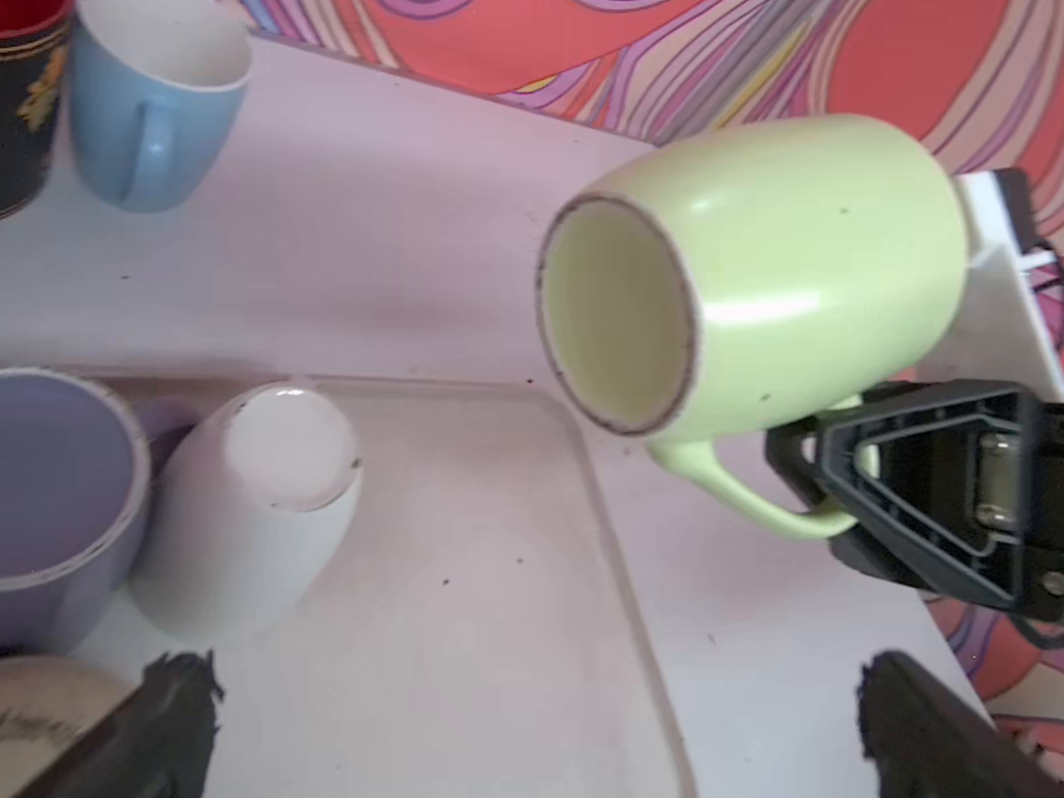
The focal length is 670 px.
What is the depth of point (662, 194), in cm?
15.4
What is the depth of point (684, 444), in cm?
17.0
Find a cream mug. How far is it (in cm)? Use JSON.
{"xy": [754, 265], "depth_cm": 15.1}
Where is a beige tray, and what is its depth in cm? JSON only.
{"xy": [448, 771], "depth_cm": 32.2}
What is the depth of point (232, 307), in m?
0.397
